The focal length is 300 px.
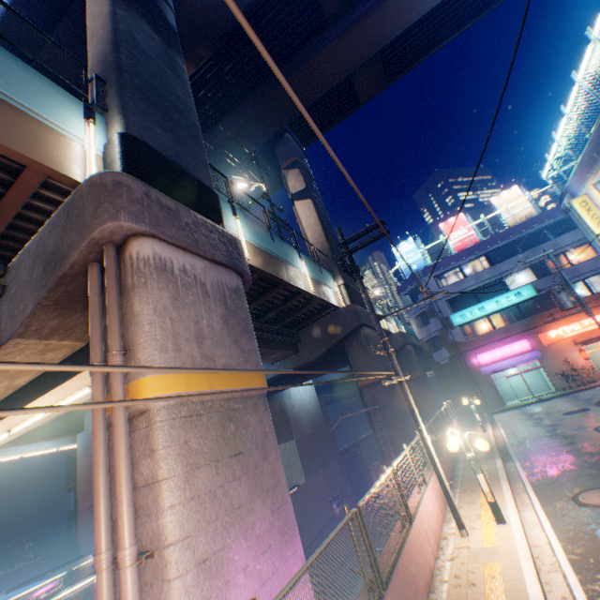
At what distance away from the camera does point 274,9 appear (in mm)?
17625

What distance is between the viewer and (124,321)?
209 inches

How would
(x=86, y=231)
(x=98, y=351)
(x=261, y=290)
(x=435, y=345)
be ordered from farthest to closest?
(x=435, y=345)
(x=261, y=290)
(x=86, y=231)
(x=98, y=351)

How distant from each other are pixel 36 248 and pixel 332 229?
1855 cm

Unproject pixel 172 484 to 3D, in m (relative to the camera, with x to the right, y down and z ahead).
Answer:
(-1.85, 2.68, 4.36)

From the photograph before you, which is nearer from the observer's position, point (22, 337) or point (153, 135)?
point (22, 337)

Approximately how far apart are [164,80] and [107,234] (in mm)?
7205

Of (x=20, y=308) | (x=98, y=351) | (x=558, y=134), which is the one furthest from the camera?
(x=558, y=134)

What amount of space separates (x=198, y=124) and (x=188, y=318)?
8.01 m

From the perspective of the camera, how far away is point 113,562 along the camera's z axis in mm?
4148

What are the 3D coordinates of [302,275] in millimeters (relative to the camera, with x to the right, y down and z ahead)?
(115, -1223, 14766)

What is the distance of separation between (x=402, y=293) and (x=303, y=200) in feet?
67.4

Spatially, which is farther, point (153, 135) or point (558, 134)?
point (558, 134)

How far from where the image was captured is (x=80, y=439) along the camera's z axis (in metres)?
21.8

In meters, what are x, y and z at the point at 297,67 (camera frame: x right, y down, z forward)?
(-0.15, -15.19, 19.64)

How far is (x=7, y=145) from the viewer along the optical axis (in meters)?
5.12

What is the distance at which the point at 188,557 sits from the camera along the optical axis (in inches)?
161

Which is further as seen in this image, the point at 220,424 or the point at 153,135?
the point at 153,135

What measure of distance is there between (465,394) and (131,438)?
1292 inches

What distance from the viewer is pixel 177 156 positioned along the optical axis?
327 inches

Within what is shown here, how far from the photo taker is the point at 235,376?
634 centimetres

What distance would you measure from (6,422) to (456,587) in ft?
41.8

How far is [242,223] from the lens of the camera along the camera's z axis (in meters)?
11.5
